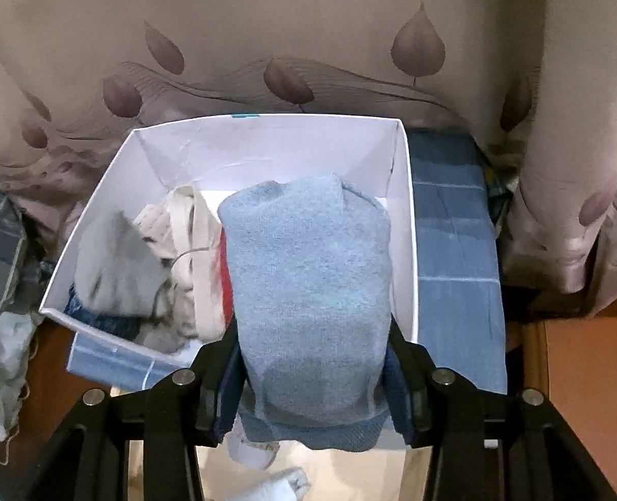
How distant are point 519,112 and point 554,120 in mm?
136

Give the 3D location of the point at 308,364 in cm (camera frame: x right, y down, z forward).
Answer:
(0.0, 3.3, 8.6)

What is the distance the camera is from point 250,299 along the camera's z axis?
0.286ft

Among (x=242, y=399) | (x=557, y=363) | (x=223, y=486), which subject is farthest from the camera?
(x=223, y=486)

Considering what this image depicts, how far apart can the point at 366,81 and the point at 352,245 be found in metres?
0.29

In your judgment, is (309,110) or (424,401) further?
(309,110)

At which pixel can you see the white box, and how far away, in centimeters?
[407, 216], 22.0 centimeters

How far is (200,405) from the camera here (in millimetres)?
69

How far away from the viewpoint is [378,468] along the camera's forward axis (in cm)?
32.5

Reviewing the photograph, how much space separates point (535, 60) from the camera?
8.36 inches

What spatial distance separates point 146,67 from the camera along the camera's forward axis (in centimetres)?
33.6

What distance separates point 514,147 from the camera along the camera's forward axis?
354 millimetres

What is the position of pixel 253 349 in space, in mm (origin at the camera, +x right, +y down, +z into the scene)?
(-16, 29, 88)

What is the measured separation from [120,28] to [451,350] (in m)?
0.51

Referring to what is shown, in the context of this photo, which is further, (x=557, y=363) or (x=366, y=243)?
(x=557, y=363)

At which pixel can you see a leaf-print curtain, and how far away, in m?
[313, 16], 0.231 m

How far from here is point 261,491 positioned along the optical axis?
289 mm

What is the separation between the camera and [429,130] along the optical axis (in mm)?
389

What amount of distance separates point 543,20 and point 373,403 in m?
0.33

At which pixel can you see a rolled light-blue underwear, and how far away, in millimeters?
(313, 288), 85 millimeters
